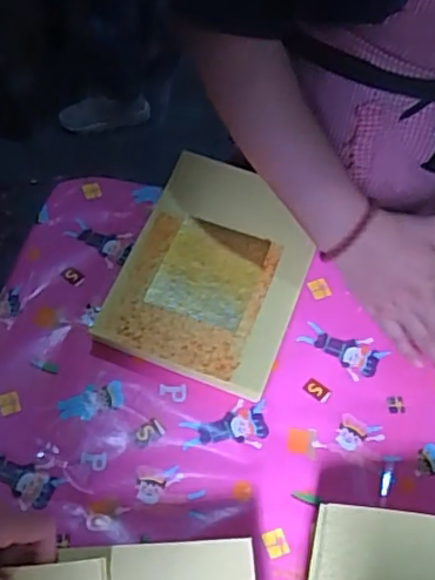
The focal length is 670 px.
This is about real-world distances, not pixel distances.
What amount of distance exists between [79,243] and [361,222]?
279 mm

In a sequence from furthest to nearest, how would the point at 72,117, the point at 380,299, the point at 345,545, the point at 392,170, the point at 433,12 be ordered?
the point at 72,117 > the point at 392,170 > the point at 380,299 > the point at 433,12 > the point at 345,545

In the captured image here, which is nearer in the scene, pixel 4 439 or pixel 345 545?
pixel 345 545

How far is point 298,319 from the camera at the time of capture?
64.1 centimetres

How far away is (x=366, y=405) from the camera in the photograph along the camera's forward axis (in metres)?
0.596

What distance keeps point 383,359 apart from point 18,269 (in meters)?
0.358

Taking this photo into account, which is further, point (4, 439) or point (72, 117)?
point (72, 117)

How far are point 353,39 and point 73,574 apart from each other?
489mm

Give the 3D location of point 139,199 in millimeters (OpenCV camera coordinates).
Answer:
(-83, -94, 698)

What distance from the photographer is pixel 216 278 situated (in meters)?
0.623

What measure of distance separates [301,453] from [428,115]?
0.326 meters

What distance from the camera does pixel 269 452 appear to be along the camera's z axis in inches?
22.35

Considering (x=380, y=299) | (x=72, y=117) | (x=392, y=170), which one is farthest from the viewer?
(x=72, y=117)

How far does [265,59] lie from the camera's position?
54.8 centimetres

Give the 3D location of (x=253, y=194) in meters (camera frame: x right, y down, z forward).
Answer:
(0.033, -0.092, 0.661)

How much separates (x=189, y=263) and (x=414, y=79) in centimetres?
25.5

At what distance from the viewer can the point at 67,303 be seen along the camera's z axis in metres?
0.632

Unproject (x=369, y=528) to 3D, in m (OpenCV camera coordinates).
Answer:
(0.104, 0.166, 0.460)

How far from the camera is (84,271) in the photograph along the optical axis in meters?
0.651

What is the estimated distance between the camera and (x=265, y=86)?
0.564m

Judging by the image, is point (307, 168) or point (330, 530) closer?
point (330, 530)

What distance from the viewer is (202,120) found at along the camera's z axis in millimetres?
1681

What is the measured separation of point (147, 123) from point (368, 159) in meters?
1.152
